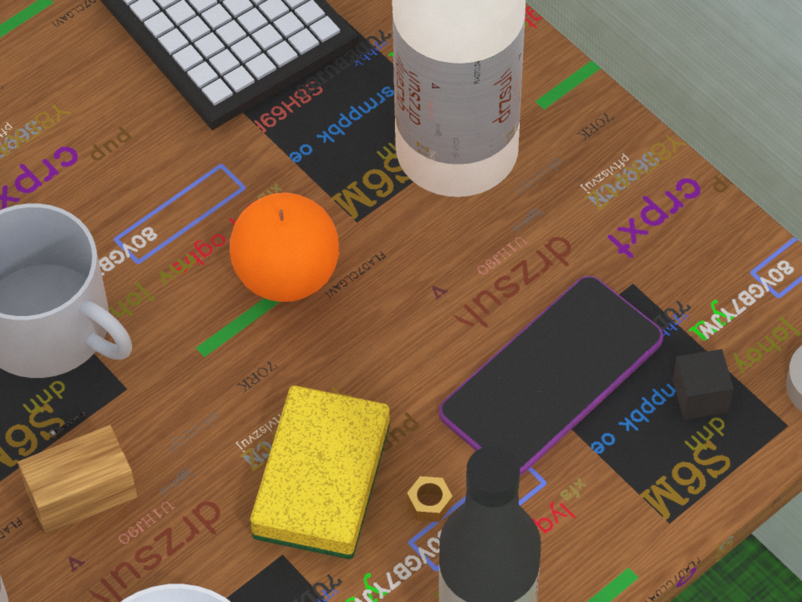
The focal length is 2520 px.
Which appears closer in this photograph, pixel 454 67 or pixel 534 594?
pixel 534 594

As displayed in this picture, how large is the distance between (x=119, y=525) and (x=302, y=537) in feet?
0.404

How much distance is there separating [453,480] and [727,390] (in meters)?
0.190

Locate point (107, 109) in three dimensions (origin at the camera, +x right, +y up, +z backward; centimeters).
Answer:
(-21.3, 13.8, -182.1)

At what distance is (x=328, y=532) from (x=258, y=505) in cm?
5.0

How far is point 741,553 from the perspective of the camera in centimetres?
247.1

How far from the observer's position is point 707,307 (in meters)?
1.726

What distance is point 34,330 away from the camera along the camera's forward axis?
165.1 centimetres

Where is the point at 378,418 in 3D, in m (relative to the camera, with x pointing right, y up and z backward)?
(-0.015, -0.077, -1.653)

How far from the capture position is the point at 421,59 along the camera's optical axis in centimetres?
165.5

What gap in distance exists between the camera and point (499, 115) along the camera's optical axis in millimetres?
1711

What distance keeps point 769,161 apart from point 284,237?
51.5 cm

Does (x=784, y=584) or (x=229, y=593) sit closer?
(x=229, y=593)

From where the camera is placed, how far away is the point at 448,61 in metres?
1.645

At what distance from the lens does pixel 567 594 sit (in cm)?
161.3

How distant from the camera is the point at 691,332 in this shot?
1.716m

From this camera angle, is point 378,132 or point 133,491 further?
point 378,132
